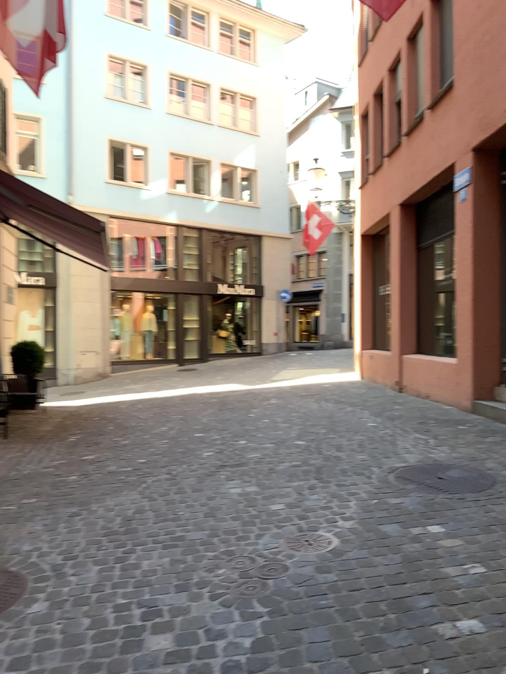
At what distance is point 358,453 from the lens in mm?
4785

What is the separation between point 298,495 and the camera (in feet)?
12.4

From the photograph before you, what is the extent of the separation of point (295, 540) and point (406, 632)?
98cm

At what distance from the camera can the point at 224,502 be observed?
12.1 feet

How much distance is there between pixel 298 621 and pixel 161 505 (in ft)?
5.53

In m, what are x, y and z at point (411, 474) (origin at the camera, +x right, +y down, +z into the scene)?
(1.15, 1.02, 4.12)

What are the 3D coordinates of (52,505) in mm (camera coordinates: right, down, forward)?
(-1384, 1173, 3875)

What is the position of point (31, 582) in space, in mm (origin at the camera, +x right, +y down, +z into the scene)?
(-1067, 1185, 2705)

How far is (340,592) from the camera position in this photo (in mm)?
2426

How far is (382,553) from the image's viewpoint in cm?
280

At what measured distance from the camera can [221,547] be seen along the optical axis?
2.98 meters

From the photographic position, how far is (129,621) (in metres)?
2.30

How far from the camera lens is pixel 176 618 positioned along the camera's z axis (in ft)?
7.56

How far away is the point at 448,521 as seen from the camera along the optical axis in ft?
10.4
